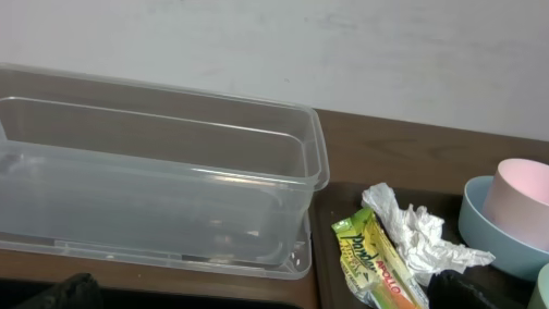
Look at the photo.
Operator: Measuring the gap starting at the gripper and ending at the snack wrapper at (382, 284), which direction would the ruler point, from the camera's view, right or left?
Robot: right
Operator: If the gripper pulled the white tissue sideways toward itself, which way would the white tissue slide, right or left, from the camera's view?
Robot: left
Operator: If the gripper sweeps from the far right of the camera view to the far left, does it pass the snack wrapper after or before passing its current position?
Robot: before
